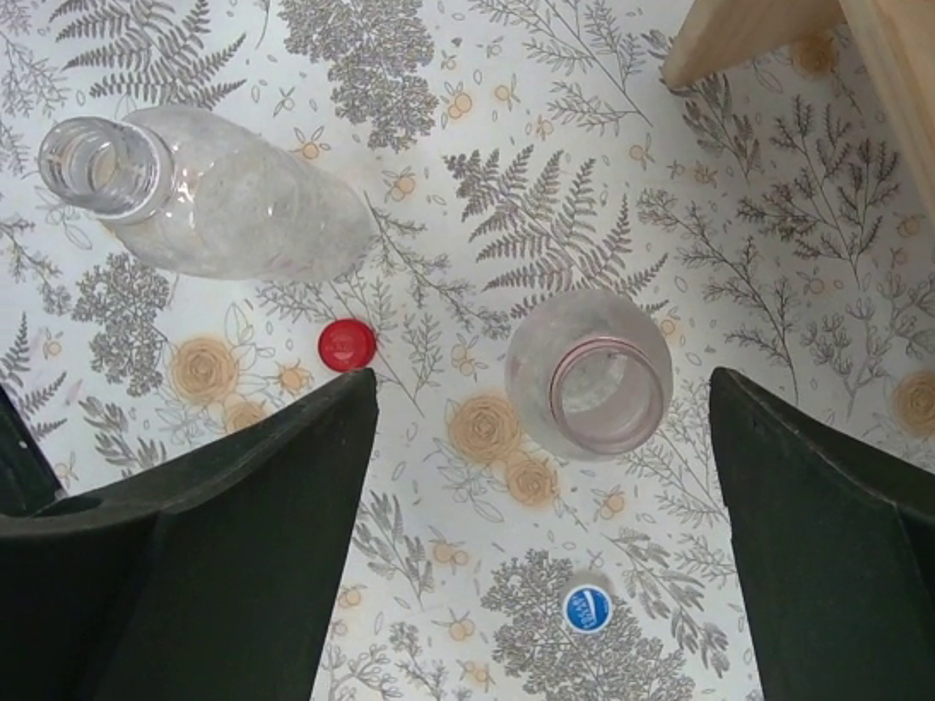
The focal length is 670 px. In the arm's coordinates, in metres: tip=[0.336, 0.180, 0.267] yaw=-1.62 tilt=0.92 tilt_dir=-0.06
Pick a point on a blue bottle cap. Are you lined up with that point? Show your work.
Blue bottle cap: at (587, 607)
Where the gripper would land if lowered vertically: (540, 372)
Offset right in the picture ≈ 0.029 m
Offset up in the picture ≈ -0.148 m
Picture right, in the arm's axes = (cos(yaw), sin(yaw)) = (cos(-1.62), sin(-1.62)) = (-0.049, -0.999)
Picture up, in the arm's axes = (-sin(yaw), cos(yaw)) = (0.999, -0.049)
Move = offset right × picture right + offset up × picture up = 0.029 × (-0.049, -0.999) + (-0.148) × (0.999, -0.049) = (-0.149, -0.022) m
Goal = tip + move = (0.336, 0.180) + (-0.149, -0.022) = (0.187, 0.158) m
Distance to move = √((-0.149)² + (-0.022)²) = 0.151 m
Lined up (within 0.02 m)? 0.151 ≥ 0.02, so no
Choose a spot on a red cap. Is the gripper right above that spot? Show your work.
Red cap: at (347, 341)
Where the gripper would land if lowered vertically: (540, 372)
Offset right in the picture ≈ -0.111 m
Offset up in the picture ≈ 0.006 m
Picture right, in the arm's axes = (cos(yaw), sin(yaw)) = (cos(-1.62), sin(-1.62)) = (-0.049, -0.999)
Picture up, in the arm's axes = (-sin(yaw), cos(yaw)) = (0.999, -0.049)
Move = offset right × picture right + offset up × picture up = -0.111 × (-0.049, -0.999) + 0.006 × (0.999, -0.049) = (0.011, 0.111) m
Goal = tip + move = (0.336, 0.180) + (0.011, 0.111) = (0.347, 0.291) m
Distance to move = √(0.011² + 0.111²) = 0.112 m
Lined up (within 0.02 m)? 0.112 ≥ 0.02, so no
